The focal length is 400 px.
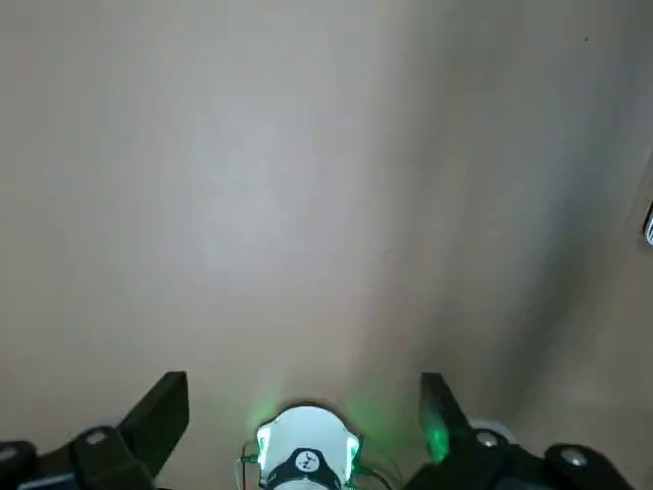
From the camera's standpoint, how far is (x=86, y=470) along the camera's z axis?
0.272 ft

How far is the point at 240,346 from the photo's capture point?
67.8 centimetres

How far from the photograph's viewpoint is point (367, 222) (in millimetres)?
600

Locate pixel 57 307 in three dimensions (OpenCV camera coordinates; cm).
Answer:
(-45.6, 9.6, 66.1)

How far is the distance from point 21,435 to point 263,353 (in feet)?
1.678

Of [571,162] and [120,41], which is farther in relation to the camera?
[571,162]

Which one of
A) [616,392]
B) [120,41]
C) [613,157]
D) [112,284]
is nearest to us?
[120,41]

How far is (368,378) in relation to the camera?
2.275ft

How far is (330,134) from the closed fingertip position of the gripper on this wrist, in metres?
0.457

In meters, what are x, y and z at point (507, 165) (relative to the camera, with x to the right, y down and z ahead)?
(0.259, -0.122, 0.568)

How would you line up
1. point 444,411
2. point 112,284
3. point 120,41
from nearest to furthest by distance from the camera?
point 444,411, point 120,41, point 112,284

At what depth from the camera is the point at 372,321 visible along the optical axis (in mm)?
656

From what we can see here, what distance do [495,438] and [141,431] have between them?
0.305ft

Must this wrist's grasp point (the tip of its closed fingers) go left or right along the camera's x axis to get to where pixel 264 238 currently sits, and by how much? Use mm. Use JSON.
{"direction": "left", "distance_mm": 90}

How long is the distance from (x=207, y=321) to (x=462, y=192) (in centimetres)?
45.6

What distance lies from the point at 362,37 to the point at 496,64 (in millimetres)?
182

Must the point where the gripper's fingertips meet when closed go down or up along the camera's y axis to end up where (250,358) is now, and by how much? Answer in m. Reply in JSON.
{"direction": "down", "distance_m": 0.137}

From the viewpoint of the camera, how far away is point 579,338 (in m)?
0.658

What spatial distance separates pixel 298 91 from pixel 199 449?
2.198 ft

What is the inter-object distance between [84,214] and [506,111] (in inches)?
25.25

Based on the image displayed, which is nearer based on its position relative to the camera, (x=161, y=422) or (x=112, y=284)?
(x=161, y=422)

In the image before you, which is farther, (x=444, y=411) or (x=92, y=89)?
(x=92, y=89)

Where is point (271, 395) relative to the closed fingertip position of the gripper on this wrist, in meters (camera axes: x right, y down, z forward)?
(-0.093, 0.210, 0.553)

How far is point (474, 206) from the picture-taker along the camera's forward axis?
23.19 inches

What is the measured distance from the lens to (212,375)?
0.698 m

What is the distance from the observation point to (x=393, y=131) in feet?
1.825

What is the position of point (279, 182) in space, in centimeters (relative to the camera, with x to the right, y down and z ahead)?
(-7.2, -10.1, 58.4)
